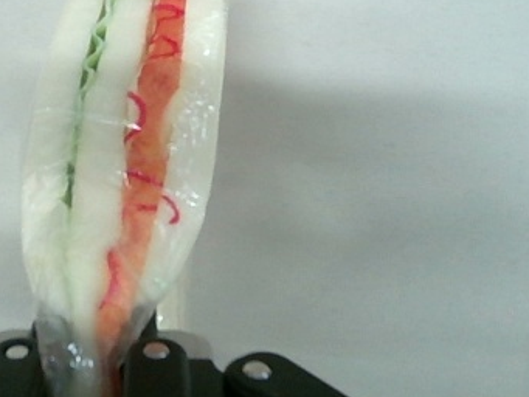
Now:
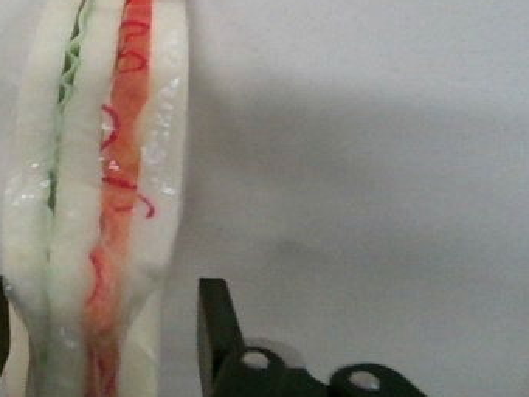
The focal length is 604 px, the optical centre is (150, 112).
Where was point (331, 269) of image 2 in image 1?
[384, 235]
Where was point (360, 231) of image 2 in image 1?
[409, 200]
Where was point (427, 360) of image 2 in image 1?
[474, 312]
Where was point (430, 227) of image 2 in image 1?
[471, 192]
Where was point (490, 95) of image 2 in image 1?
[519, 72]
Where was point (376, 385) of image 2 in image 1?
on the gripper
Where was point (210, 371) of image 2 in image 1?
on the gripper
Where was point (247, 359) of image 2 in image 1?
on the gripper
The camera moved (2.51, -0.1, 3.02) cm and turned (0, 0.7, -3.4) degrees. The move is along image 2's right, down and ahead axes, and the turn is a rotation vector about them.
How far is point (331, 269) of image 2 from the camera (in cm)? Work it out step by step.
In image 1: (384, 235)
Lens distortion: small
Without the rotation = (384, 235) rotated by (0, -0.7, 3.4) degrees = (368, 248)
Shift in x = 368 − 331 = 37 px
Pixels from centre = 368 − 150 = 218 px
Depth = (focal length × move right − pixels from centre × move ahead) / shift = (604 × 2.51 − 218 × 3.02) / 37 = (1516.04 − 658.36) / 37 = 857.68 / 37 = 23.2 cm
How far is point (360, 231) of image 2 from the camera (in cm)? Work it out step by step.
In image 1: (409, 200)
Lens distortion: small
Without the rotation = (409, 200) rotated by (0, -0.7, 3.4) degrees = (395, 214)
Shift in x = 395 − 360 = 35 px
Pixels from centre = 395 − 150 = 245 px
Depth = (focal length × move right − pixels from centre × move ahead) / shift = (604 × 2.51 − 245 × 3.02) / 35 = (1516.04 − 739.9) / 35 = 776.14 / 35 = 22.2 cm
